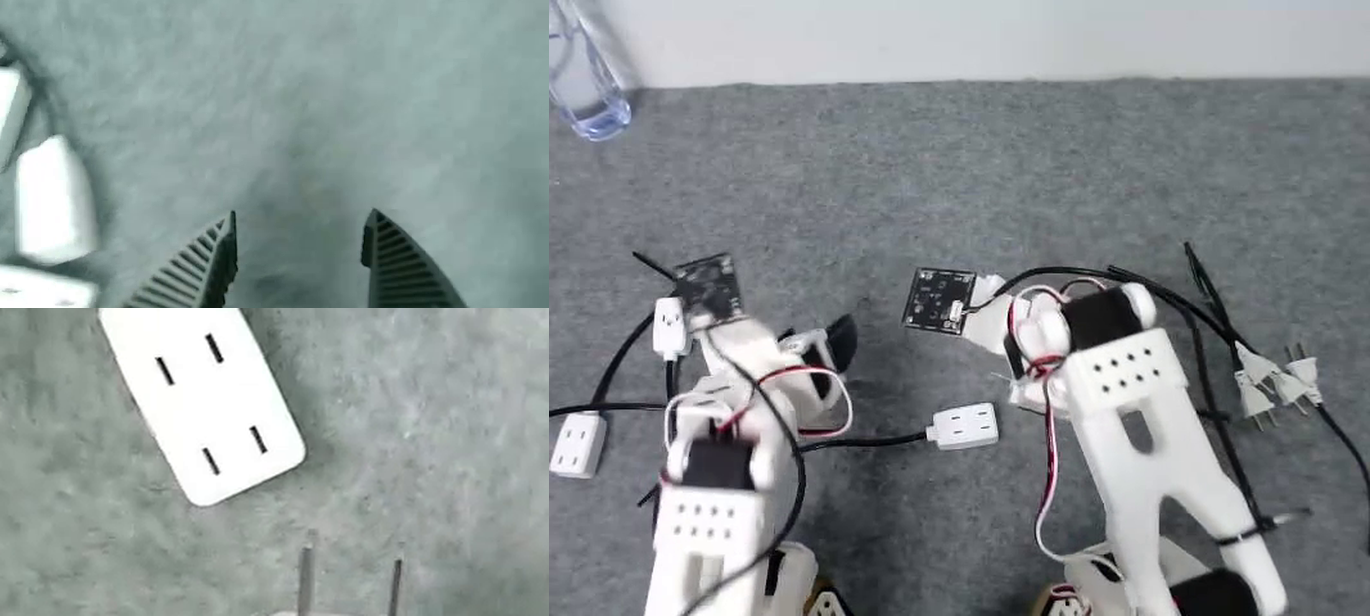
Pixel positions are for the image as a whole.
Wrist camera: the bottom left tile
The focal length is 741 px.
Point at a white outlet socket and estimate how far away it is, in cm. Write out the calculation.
Position in the image: (200, 379)
Edges: (134, 398), (255, 337)
Span in the image = sqrt((255 - 134)^2 + (398 - 337)^2) = 136 px
True span: about 3.0 cm
Distance from the camera = focal length * true span / span in the image = 741 * 3.0 / 136 = 16.3 cm
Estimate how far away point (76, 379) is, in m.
0.182
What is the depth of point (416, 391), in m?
0.196
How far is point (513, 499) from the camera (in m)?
0.211
